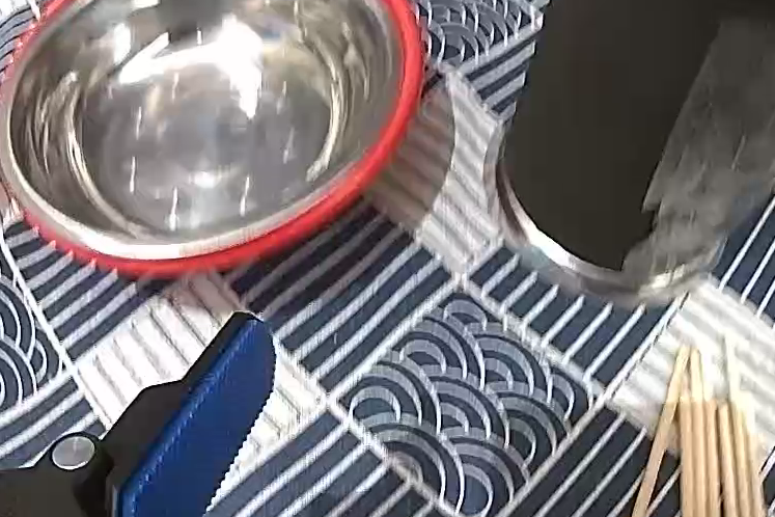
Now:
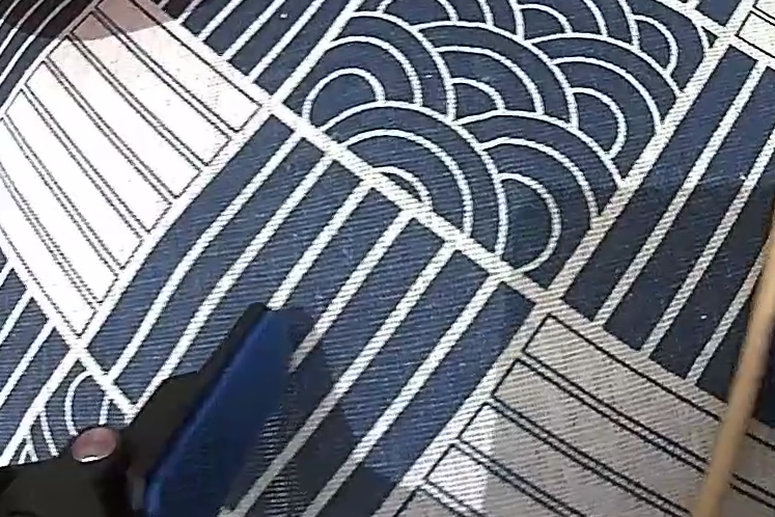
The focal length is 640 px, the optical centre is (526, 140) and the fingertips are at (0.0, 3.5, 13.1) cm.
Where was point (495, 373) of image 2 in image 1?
out of view
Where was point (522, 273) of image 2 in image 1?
out of view
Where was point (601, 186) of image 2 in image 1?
[517, 480]
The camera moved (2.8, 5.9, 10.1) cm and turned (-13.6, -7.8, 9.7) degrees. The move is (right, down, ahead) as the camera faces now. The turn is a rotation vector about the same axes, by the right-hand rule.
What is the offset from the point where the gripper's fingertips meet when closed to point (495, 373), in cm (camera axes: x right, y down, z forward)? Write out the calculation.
In image 1: out of view, so can't triangulate
Depth ≈ 11.4 cm
Right of the camera ≈ -0.6 cm
Down from the camera ≈ 4.4 cm
From the fingertips = (right, down, depth) - fingertips = (-0.6, 4.4, 11.4) - (0.0, 3.5, 13.1) = (-0.6, 0.9, -1.7) cm
Between the fingers? yes
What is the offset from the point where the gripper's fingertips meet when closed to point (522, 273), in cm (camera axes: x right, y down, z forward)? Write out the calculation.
In image 1: out of view, so can't triangulate
Depth ≈ 12.2 cm
Right of the camera = (x - centre x) × depth / focal length = (522 - 526) × 12.2 / 640 = -0.1 cm
Down from the camera = (y - centre y) × depth / focal length = (273 - 140) × 12.2 / 640 = 2.5 cm
From the fingertips = (right, down, depth) - fingertips = (-0.1, 2.5, 12.2) - (0.0, 3.5, 13.1) = (-0.1, -1.0, -0.9) cm
Between the fingers? maybe
